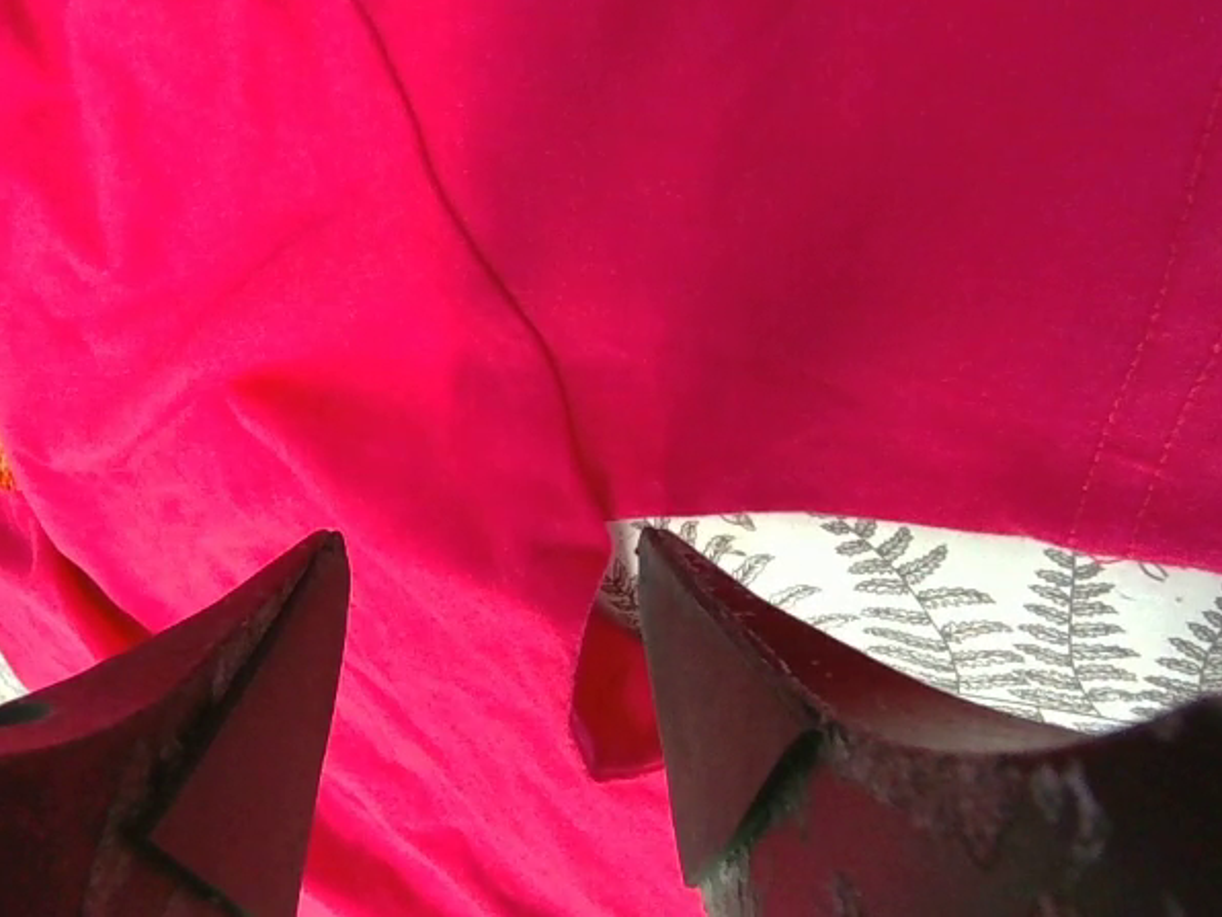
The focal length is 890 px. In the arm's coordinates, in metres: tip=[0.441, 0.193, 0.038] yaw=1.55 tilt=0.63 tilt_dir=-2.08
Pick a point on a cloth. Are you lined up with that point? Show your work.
Cloth: pixel (363, 228)
Going straight down, the gripper lands at: (559, 474)
Gap right in the image ≈ -0.046 m
Gap up in the image ≈ 0.037 m
Image right, in the arm's axes = (cos(yaw), sin(yaw)) = (cos(1.55), sin(1.55)) = (0.021, 1.000)
Image up, in the arm's axes = (-sin(yaw), cos(yaw)) = (-1.000, 0.021)
Move = gap right · image right + gap up · image up = -0.046 · (0.021, 1.000) + 0.037 · (-1.000, 0.021) = (-0.038, -0.045) m
Goal = tip + move = (0.441, 0.193) + (-0.038, -0.045) = (0.403, 0.148) m
Distance to move = √((-0.038)² + (-0.045)²) = 0.059 m
Lined up (within 0.02 m)? 0.059 ≥ 0.02, so no
